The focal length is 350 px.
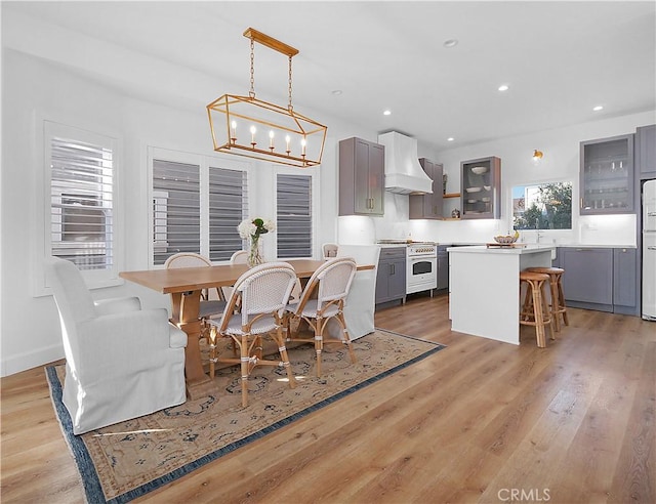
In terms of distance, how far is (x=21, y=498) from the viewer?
1436 mm

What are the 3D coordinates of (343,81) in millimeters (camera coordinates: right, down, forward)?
(181, -1944, 3973)

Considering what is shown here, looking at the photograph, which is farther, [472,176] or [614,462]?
[472,176]

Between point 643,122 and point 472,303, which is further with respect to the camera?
point 643,122

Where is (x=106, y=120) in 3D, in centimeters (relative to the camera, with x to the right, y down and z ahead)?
(-216, -128, 340)

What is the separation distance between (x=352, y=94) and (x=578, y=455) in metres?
4.07

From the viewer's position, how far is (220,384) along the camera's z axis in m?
2.48

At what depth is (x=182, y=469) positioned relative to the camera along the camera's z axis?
5.23ft

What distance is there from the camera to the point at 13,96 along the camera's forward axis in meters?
2.76

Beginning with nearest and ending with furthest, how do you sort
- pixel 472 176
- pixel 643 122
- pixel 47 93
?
pixel 47 93 → pixel 643 122 → pixel 472 176

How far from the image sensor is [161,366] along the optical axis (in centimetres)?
213

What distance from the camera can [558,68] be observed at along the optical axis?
366 cm

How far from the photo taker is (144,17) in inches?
110

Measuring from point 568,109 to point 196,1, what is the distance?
4847 millimetres

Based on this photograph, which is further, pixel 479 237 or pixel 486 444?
pixel 479 237

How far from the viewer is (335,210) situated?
212 inches

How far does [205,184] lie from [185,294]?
2207 mm

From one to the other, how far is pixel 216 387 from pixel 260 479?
1.02m

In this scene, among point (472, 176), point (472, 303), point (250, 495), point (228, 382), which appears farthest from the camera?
point (472, 176)

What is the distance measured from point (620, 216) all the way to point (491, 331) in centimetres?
328

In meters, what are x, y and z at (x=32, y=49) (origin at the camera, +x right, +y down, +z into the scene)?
(-2.35, -1.61, 2.77)

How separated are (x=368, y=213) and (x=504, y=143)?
304 centimetres

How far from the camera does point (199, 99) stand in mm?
3730
